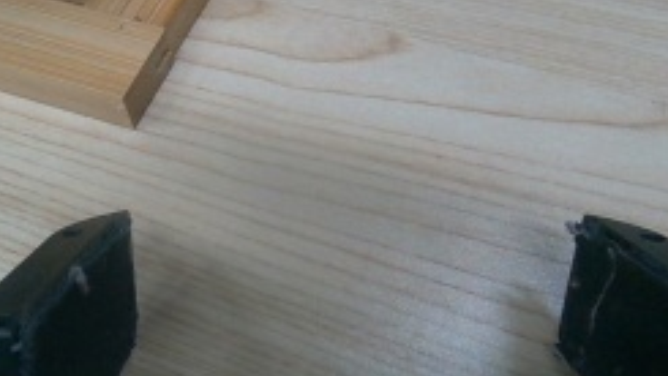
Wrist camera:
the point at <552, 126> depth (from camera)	130 millimetres
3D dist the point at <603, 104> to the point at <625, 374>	72 millimetres
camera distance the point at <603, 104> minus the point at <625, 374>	54 millimetres
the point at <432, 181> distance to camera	121 millimetres
